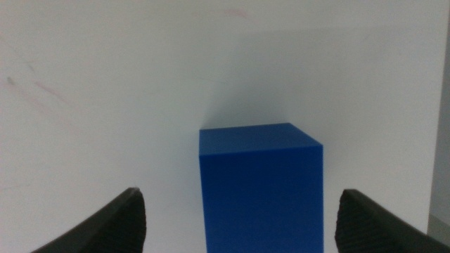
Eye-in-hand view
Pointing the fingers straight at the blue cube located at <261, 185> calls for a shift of 0.3 inches to the right and 0.1 inches up.
